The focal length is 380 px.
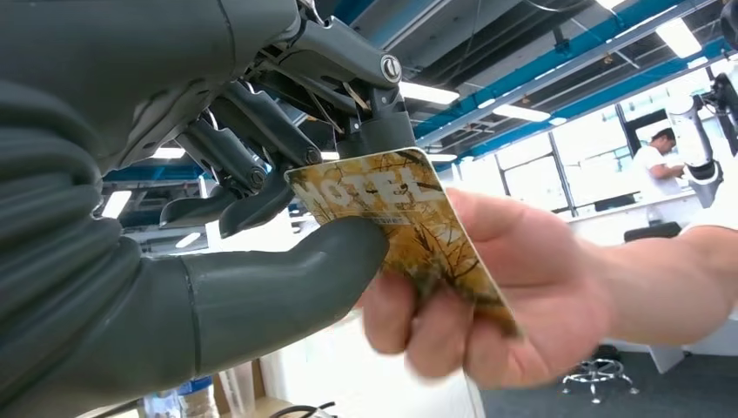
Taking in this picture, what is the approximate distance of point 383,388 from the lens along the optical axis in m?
0.37
